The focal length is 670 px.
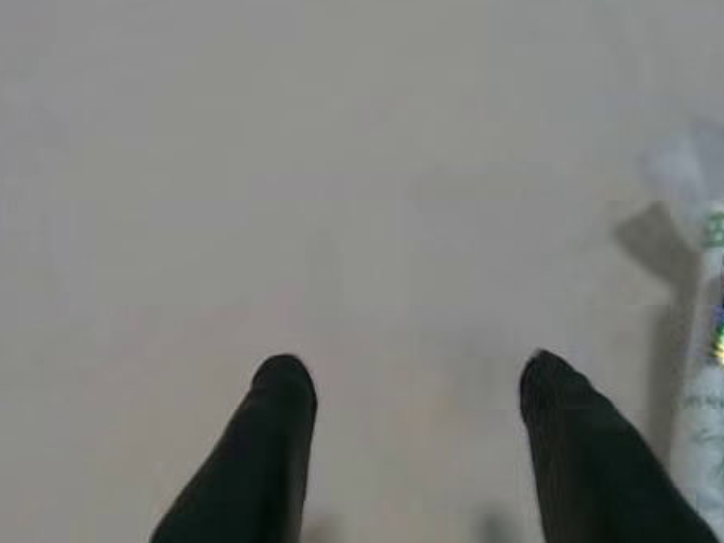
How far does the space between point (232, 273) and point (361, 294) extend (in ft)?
0.18

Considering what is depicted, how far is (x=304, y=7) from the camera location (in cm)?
39.7

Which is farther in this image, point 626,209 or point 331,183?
point 331,183

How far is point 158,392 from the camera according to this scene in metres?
0.22

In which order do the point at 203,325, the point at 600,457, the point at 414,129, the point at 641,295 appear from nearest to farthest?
the point at 600,457 < the point at 641,295 < the point at 203,325 < the point at 414,129

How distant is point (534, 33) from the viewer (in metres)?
0.31

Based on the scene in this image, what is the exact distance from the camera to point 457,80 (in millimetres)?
300

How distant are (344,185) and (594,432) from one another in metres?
0.20

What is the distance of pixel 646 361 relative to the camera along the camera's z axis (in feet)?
0.60

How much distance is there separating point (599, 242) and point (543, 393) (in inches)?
5.40

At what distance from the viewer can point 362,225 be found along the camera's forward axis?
0.25m

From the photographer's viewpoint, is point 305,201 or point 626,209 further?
point 305,201

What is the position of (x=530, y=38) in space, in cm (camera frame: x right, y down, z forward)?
(7.8, -10.8, 30.7)

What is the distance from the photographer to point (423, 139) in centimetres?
27.7

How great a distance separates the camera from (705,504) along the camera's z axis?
147 mm

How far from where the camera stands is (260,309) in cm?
23.7

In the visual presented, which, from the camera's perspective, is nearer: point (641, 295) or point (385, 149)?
point (641, 295)

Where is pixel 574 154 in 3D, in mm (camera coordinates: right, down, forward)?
(79, -44, 246)

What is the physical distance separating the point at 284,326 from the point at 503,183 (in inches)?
3.77

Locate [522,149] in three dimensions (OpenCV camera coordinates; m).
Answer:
(0.062, -0.047, 0.256)

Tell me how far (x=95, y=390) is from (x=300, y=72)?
19.3 cm

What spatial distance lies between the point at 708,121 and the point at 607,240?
6.4 cm

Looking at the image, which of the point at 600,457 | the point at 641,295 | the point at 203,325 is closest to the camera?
the point at 600,457
